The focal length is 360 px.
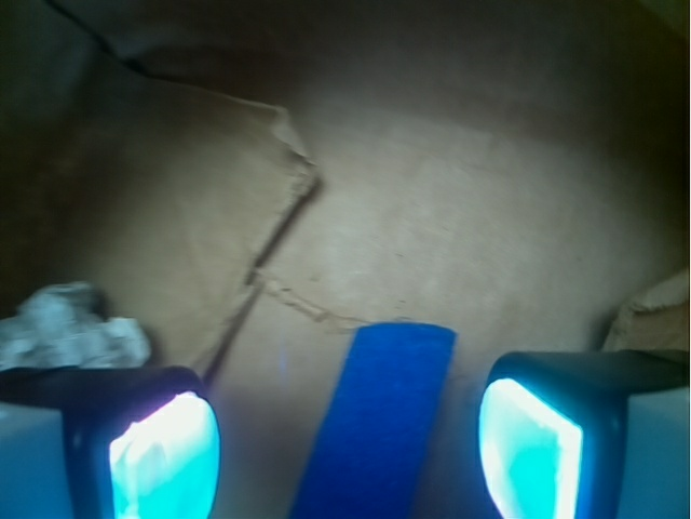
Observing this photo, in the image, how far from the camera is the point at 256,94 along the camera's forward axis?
130mm

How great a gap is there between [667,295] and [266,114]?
0.129 metres

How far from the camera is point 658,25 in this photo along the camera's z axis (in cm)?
6.8

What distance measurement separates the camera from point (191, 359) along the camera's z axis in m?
0.119

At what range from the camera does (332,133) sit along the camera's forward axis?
4.85 inches

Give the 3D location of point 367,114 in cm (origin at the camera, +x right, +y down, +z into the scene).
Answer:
(1.3, -5.1, 12.0)

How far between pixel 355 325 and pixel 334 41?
92 millimetres

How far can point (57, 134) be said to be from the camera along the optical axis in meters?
0.130

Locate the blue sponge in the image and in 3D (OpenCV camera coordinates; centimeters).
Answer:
[377, 417], at (1.4, 4.5, 10.4)

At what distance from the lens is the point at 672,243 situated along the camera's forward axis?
0.094m

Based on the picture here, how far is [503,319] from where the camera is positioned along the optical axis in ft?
0.337

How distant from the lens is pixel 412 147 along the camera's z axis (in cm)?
11.6

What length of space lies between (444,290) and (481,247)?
0.017 meters

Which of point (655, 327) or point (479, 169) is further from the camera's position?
point (479, 169)

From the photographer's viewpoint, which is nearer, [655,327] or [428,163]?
[655,327]

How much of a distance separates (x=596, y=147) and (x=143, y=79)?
0.168 meters

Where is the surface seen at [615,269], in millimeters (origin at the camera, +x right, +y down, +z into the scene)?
(83, 1, 97)
